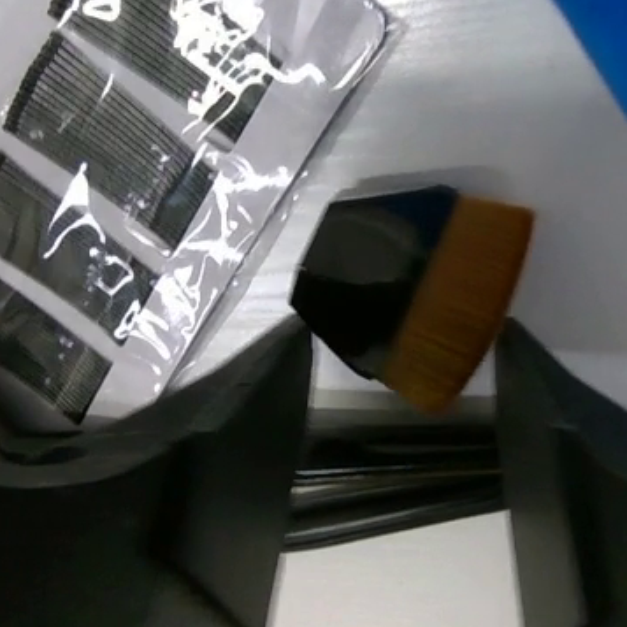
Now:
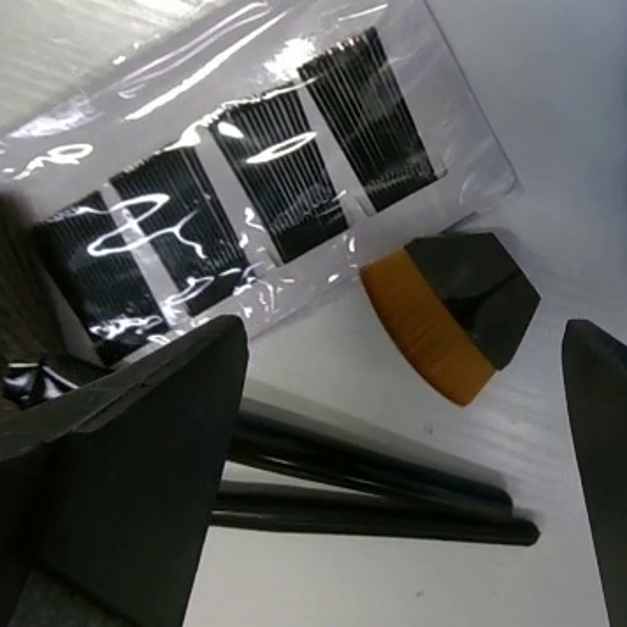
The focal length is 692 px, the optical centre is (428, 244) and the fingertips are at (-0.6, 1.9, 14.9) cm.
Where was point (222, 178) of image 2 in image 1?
[60, 181]
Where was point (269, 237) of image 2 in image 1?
[146, 227]
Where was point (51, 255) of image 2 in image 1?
out of view
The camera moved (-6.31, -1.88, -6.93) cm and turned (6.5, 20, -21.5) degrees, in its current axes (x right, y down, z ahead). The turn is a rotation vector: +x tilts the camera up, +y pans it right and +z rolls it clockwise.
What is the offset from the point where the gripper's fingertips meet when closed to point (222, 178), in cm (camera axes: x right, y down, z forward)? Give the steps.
Match in image 1: (60, 181)
Lens distortion: small
Corrected for the turn = (60, 181) rotated by (-6.5, -20, 21.5) degrees = (-267, 31)
Shift in x = -267 - 222 = -489 px
Pixels from centre = -267 - 428 = -695 px
Depth = (focal length * move right - pixels from centre * move ahead) / shift = (692 * (-6.31) - (-695) * (-6.93)) / (-489) = (-4366.52 - 4816.35) / (-489) = -9182.87 / (-489) = 18.8 cm
Right of the camera = (x - centre x) * depth / focal length = (222 - 428) * 18.8 / 692 = -5.6 cm
Down from the camera = (y - centre y) * depth / focal length = (178 - 244) * 18.8 / 692 = -1.8 cm
From the fingertips = (right, down, depth) - fingertips = (-5.6, -1.8, 18.8) - (-0.6, 1.9, 14.9) = (-5.0, -3.7, 3.9) cm
Between the fingers? no
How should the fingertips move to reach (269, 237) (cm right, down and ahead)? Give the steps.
Match in image 1: (146, 227)
Lens distortion: small
Corrected for the turn = (146, 227) rotated by (-6.5, -20, 21.5) degrees = (-170, 131)
Shift in x = -170 - 269 = -439 px
Pixels from centre = -170 - 428 = -598 px
Depth = (focal length * move right - pixels from centre * move ahead) / shift = (692 * (-6.31) - (-598) * (-6.93)) / (-439) = (-4366.52 - 4144.14) / (-439) = -8510.66 / (-439) = 19.4 cm
Right of the camera = (x - centre x) * depth / focal length = (269 - 428) * 19.4 / 692 = -4.5 cm
Down from the camera = (y - centre y) * depth / focal length = (237 - 244) * 19.4 / 692 = -0.2 cm
From the fingertips = (right, down, depth) - fingertips = (-4.5, -0.2, 19.4) - (-0.6, 1.9, 14.9) = (-3.9, -2.1, 4.5) cm
Between the fingers? no
